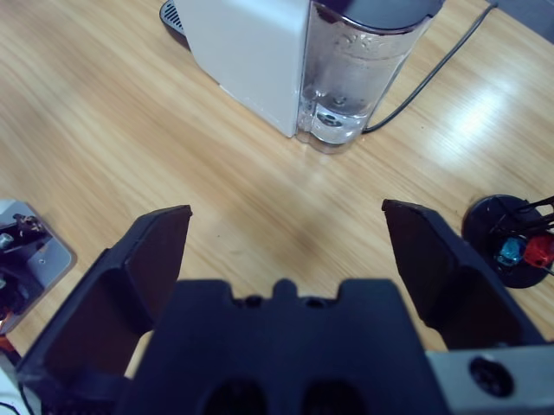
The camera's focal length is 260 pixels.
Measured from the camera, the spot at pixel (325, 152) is 13.0 in away.
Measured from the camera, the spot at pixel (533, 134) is 13.7 in away.
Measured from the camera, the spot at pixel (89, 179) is 12.4 in away.
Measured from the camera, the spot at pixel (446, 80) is 14.4 in away.
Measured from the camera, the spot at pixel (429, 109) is 13.9 in away.
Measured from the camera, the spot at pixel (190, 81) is 14.0 in away.
